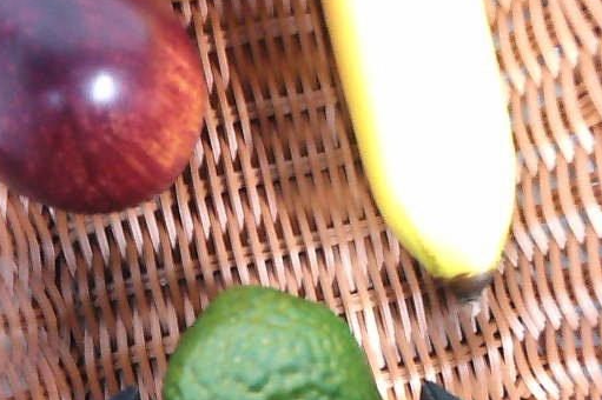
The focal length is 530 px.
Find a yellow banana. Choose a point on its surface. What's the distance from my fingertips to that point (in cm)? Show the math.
Where the fingertips would meet: at (286, 399), depth ~ 12.3 cm
Yellow banana: at (425, 118), depth ~ 13.3 cm
Ahead = object depth - fingertip depth = 13.3 - 12.3 = 1.0 cm
Right of the fingertips ~ 3.5 cm
Down from the fingertips ~ -6.8 cm
Distance = sqrt(ahead**2 + right**2 + down**2) = sqrt(1.0**2 + 3.5**2 + (-6.8)**2) = 7.7 cm
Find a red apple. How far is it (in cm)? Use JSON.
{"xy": [50, 94], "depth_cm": 11.0}
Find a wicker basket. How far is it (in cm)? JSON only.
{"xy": [284, 212], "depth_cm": 17.0}
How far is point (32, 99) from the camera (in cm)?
11.0
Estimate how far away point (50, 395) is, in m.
0.15
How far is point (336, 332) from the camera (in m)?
0.12
